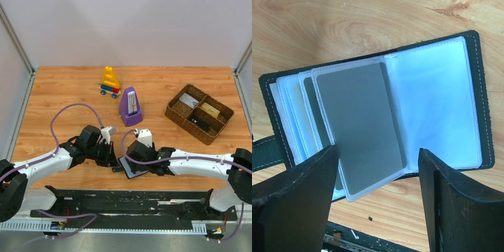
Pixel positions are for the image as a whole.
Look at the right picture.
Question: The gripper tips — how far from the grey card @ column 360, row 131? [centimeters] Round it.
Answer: 2 centimeters

